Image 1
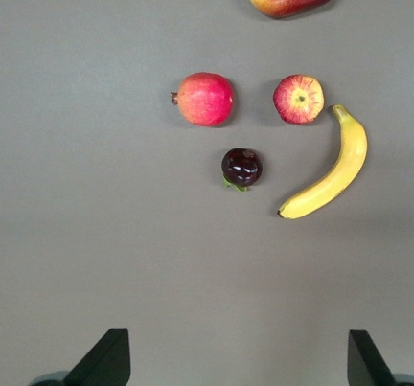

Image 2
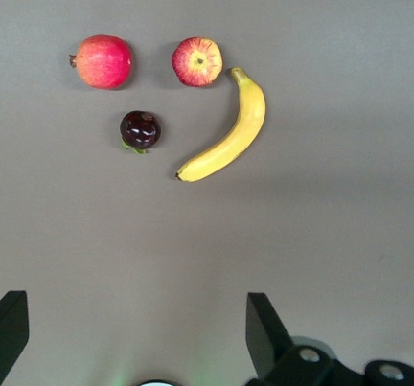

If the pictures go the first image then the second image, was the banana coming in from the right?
yes
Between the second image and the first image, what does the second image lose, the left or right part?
left
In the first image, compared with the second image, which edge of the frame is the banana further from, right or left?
left
